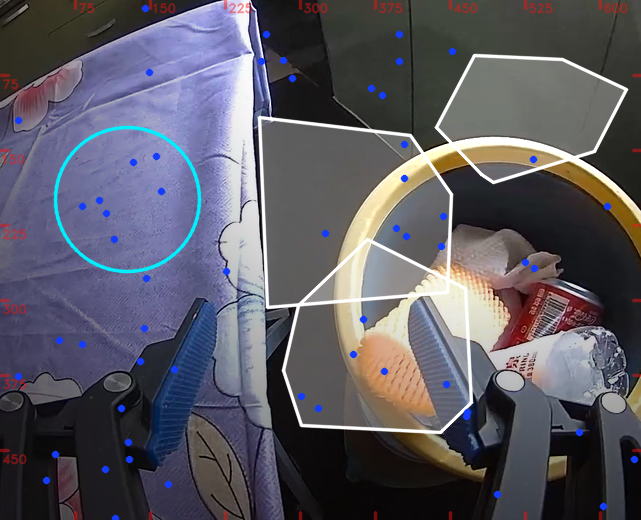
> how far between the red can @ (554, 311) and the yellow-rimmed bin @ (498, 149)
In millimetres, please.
Looks like 126 millimetres.
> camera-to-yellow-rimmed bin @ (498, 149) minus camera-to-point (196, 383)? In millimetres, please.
My estimate is 156 millimetres.
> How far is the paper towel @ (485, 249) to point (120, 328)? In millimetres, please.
About 257 millimetres, straight-line.
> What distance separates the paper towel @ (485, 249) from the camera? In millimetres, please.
Close to 282 millimetres.
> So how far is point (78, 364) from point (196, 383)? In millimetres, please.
Roughly 118 millimetres in a straight line.
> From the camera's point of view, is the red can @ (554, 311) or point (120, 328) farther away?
The red can @ (554, 311) lies farther out.
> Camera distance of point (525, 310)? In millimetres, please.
It's roughly 257 millimetres from the lens.
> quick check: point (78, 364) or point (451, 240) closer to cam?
Point (78, 364), by the look of it.
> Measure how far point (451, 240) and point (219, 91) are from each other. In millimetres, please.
My estimate is 211 millimetres.
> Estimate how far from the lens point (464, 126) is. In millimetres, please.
Looks like 710 millimetres.
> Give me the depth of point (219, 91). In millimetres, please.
251 millimetres, roughly.
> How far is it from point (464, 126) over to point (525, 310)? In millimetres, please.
About 565 millimetres, straight-line.
